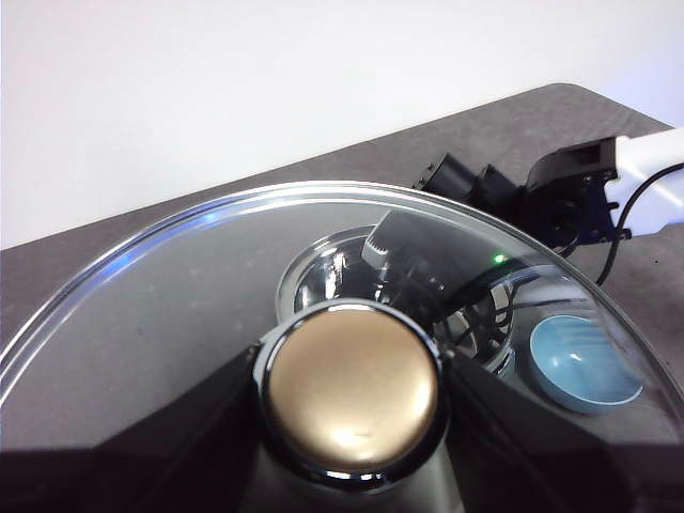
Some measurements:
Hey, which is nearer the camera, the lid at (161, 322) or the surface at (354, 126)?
The lid at (161, 322)
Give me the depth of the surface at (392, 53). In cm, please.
Around 89.9 cm
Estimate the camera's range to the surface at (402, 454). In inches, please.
Around 3.7 in
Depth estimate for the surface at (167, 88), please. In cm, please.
Around 74.9 cm
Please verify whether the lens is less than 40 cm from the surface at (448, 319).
Yes
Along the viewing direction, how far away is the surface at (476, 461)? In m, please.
Around 0.097 m
